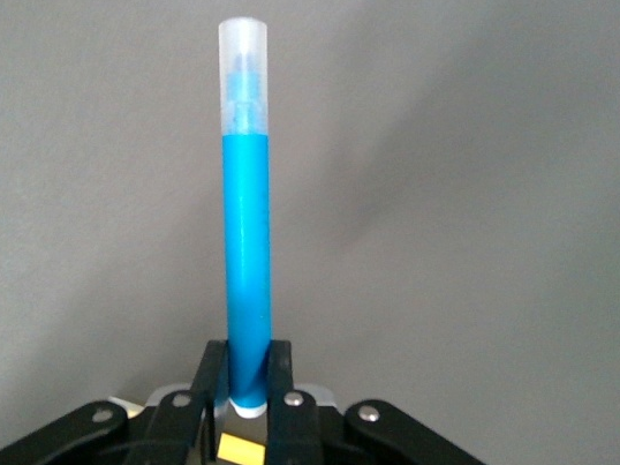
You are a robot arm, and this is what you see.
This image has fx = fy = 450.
Prompt: How far back from the lens is the blue marker? Reply in plain English.
Response: 13.3 centimeters, roughly.

Prompt: How far does the blue marker extend at its longest? Reply in plain English.
Response: About 12.8 centimeters.

Prompt: Set the gripper width for the blue marker: how wide is it? Reply in plain English.
Response: About 1.4 centimeters across.

